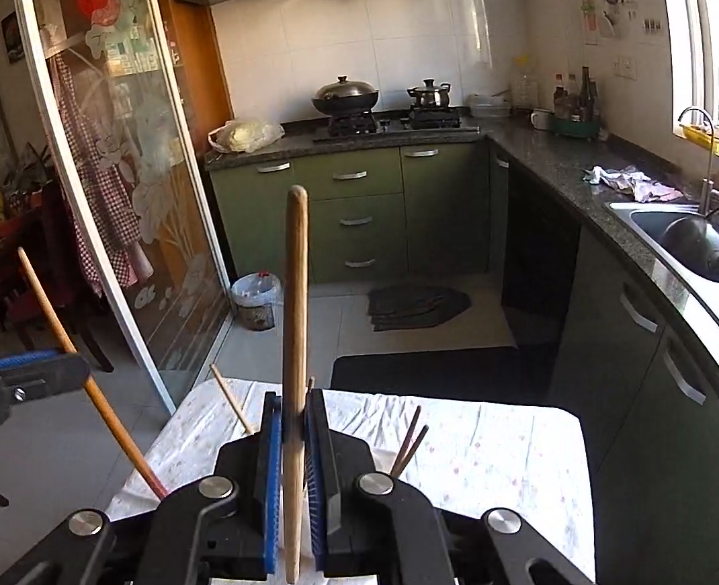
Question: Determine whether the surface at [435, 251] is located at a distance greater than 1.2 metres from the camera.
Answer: Yes.

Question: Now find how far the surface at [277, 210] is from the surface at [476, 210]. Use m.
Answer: 0.92 metres.

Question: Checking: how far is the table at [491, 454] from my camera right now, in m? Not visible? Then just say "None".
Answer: 0.47 metres.

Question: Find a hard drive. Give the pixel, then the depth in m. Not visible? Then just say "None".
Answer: None

